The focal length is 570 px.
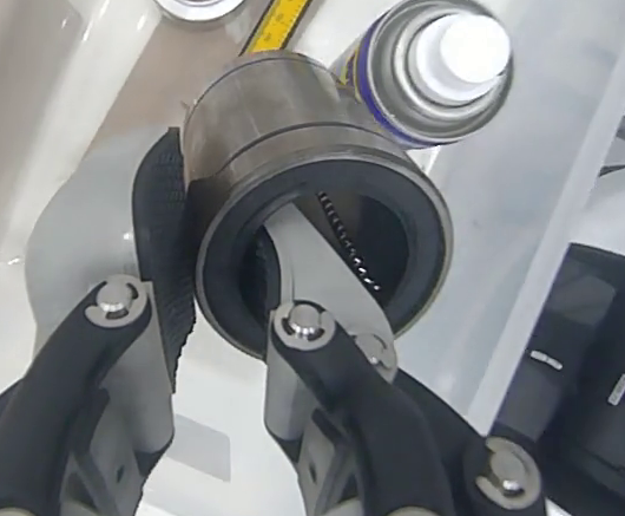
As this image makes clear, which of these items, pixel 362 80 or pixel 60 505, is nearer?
pixel 60 505

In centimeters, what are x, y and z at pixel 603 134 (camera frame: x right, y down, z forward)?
(8.3, -3.6, 17.3)

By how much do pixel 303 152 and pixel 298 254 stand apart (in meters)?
0.02

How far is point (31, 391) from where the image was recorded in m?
0.08

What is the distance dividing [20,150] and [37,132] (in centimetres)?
1.1

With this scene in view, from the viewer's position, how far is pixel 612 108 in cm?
17.3

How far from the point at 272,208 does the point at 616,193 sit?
0.71 metres

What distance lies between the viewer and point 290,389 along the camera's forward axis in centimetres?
9.3

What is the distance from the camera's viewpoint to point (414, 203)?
124mm

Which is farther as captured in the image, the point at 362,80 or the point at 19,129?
the point at 19,129

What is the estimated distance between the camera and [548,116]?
0.20 meters

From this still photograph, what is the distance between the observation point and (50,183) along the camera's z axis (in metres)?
0.24

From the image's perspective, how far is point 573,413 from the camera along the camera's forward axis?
78.9 cm

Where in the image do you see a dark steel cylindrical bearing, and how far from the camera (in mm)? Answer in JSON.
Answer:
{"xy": [294, 143], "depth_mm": 117}

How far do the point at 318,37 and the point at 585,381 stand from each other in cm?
68.7

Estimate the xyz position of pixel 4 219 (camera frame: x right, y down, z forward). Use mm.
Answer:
(-139, -16, 237)

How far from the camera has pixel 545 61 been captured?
0.23 metres
